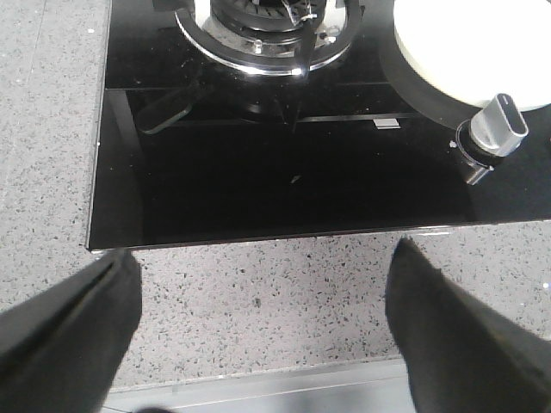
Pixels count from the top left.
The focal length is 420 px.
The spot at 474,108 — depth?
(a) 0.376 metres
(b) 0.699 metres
(a)
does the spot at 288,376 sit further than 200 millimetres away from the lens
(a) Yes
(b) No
(a)
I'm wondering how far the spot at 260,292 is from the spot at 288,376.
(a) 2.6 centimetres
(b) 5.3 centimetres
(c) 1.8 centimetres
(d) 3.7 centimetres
(b)
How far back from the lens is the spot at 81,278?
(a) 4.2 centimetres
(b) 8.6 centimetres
(b)
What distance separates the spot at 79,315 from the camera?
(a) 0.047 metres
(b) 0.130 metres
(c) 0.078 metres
(c)
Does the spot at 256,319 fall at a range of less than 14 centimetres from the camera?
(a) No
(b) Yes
(a)
